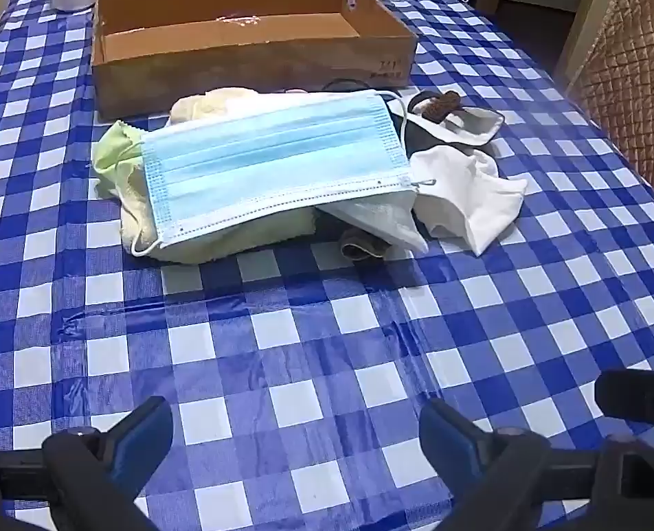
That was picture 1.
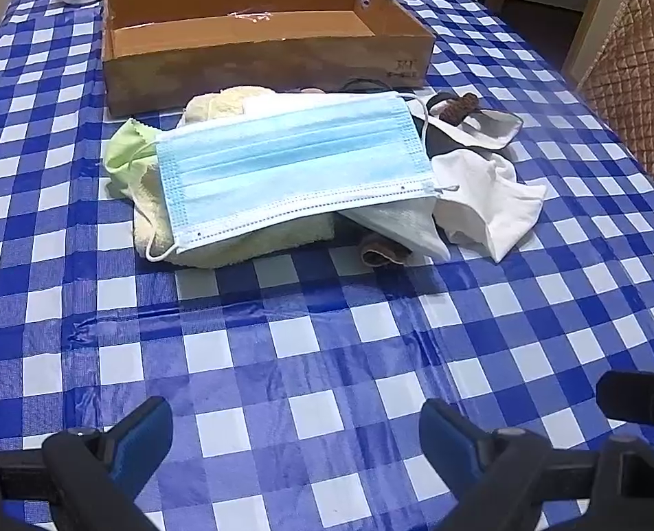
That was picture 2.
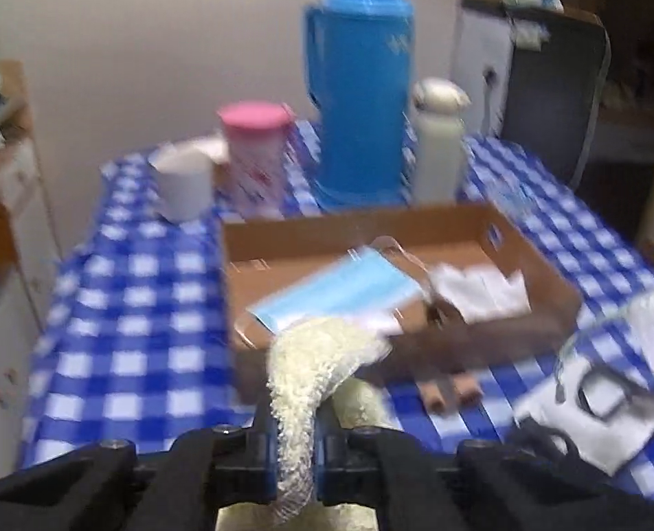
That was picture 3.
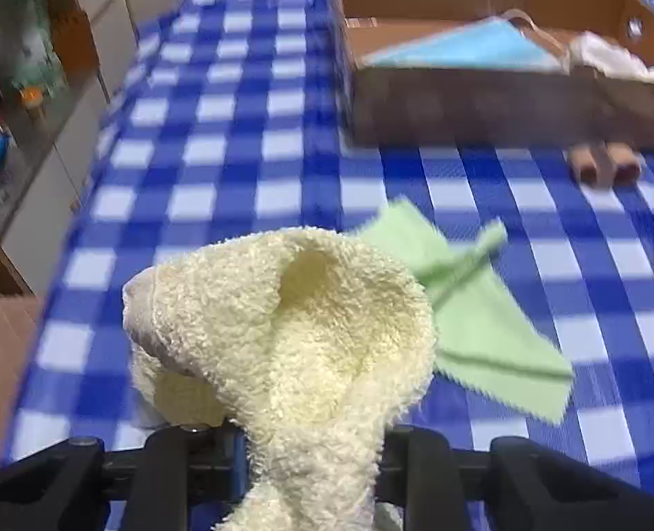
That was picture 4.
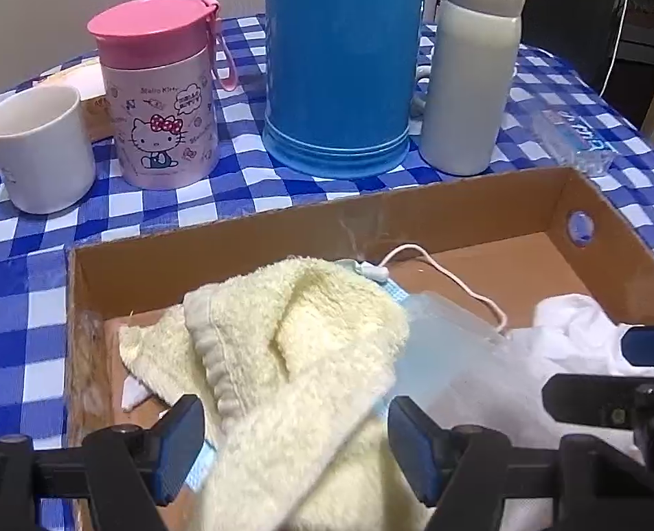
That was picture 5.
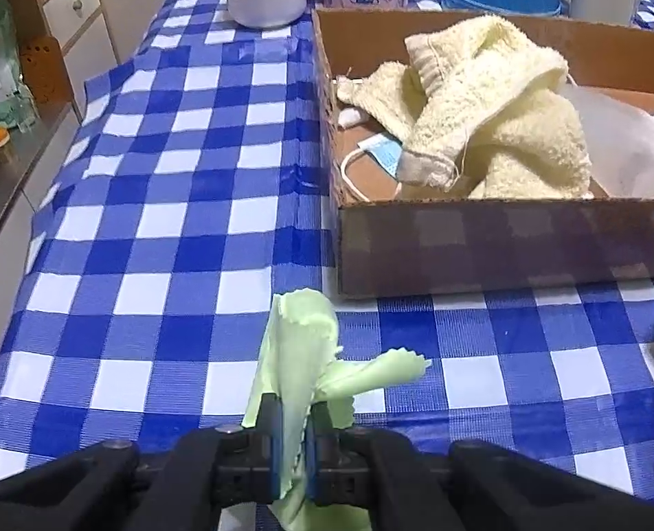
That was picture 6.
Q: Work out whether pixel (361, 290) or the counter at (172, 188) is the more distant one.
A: The counter at (172, 188)
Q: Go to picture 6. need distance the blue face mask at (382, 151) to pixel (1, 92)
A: 36.7 inches
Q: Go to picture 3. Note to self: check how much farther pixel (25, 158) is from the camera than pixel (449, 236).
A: 22.1 inches
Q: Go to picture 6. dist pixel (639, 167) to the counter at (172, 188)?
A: 11.4 inches
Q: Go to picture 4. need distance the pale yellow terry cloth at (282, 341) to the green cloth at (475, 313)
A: 6.2 inches
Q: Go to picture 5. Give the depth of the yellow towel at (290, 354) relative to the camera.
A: 8.1 inches
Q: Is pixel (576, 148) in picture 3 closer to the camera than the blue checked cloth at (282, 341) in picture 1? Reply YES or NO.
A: NO
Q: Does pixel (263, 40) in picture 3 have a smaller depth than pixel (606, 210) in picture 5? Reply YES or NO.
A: NO
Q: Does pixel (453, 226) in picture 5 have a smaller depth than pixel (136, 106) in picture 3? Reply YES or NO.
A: YES
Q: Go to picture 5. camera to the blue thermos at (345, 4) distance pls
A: 12.8 inches
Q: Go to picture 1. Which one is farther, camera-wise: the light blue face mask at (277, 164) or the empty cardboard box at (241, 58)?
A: The empty cardboard box
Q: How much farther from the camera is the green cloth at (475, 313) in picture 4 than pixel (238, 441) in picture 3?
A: 6.0 inches
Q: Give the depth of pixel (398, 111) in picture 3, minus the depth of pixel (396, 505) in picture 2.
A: 15.6 inches
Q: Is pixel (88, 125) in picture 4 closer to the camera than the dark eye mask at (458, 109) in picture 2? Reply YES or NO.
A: NO
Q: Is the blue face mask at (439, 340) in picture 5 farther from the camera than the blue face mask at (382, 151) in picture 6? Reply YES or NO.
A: NO
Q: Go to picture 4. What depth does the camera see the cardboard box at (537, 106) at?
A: 12.7 inches
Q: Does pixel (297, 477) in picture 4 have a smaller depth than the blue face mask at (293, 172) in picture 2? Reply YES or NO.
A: YES
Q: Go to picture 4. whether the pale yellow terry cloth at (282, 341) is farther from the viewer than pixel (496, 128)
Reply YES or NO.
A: NO
